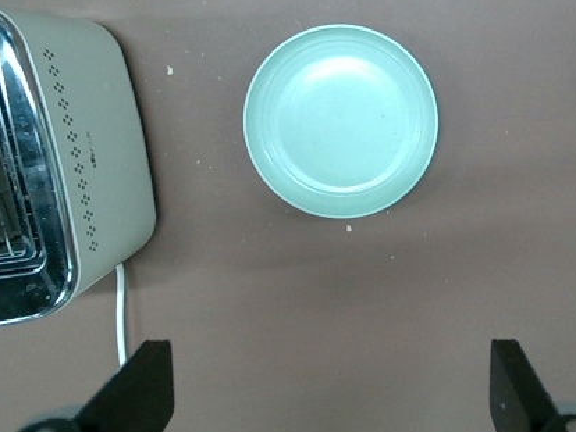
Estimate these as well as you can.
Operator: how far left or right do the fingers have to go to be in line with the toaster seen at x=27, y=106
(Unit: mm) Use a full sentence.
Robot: The arm's lateral step to align the jaws with the toaster seen at x=27, y=106 is 239 mm to the left.
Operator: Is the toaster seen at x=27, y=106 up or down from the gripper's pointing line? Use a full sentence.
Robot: In the tool frame, pointing straight at the toaster seen at x=27, y=106 requires the gripper to move up.
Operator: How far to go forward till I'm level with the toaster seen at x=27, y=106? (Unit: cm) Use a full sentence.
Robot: The axial distance from the jaws to the toaster seen at x=27, y=106 is 23.3 cm.
